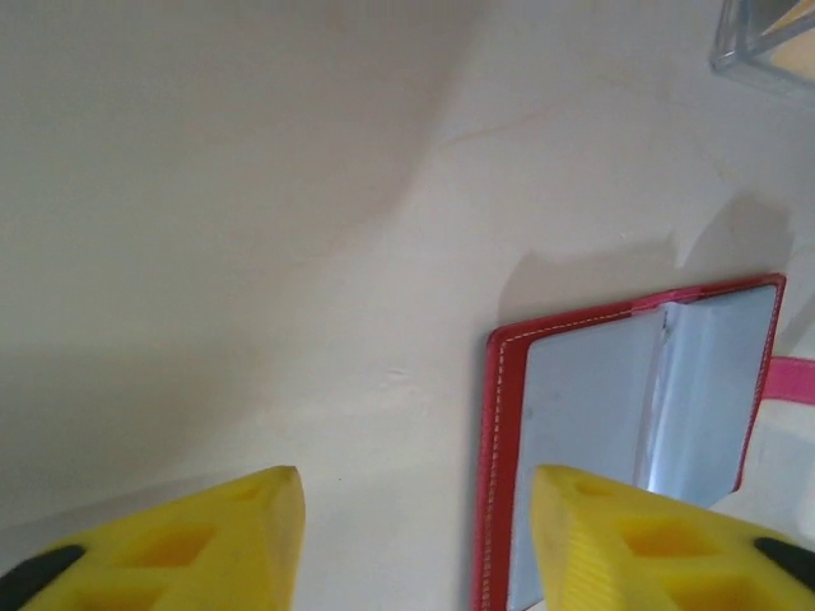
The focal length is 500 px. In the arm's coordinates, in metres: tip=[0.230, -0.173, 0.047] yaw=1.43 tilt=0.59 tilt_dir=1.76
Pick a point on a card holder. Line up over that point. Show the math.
Card holder: pixel (613, 420)
Going straight down, the gripper lands at: (343, 420)
Gap right in the image: about 0.090 m
Gap up in the image: about -0.024 m
Image right, in the arm's axes = (cos(yaw), sin(yaw)) = (cos(1.43), sin(1.43)) = (0.140, 0.990)
Image up, in the arm's axes = (-sin(yaw), cos(yaw)) = (-0.990, 0.140)
Move = gap right * image right + gap up * image up = 0.090 * (0.140, 0.990) + (-0.024) * (-0.990, 0.140) = (0.036, 0.086) m
Goal = tip + move = (0.230, -0.173) + (0.036, 0.086) = (0.266, -0.087) m
Length of the move = sqrt(0.036^2 + 0.086^2) = 0.093 m
Lined up to begin with (within 0.02 m)? 0.093 >= 0.02, so no
